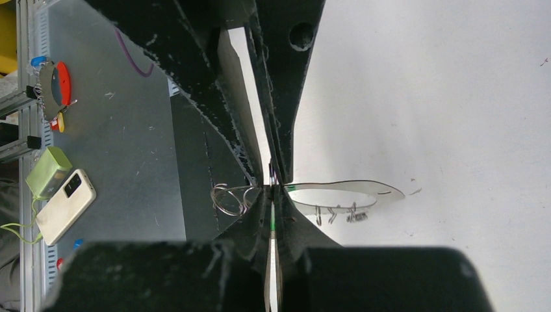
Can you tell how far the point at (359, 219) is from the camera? about 389 mm
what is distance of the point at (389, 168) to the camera about 382 mm
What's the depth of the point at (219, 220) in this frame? about 464 mm
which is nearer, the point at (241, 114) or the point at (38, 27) the point at (241, 114)
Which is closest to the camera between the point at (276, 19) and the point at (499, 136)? the point at (276, 19)
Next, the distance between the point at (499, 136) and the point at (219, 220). about 409 mm
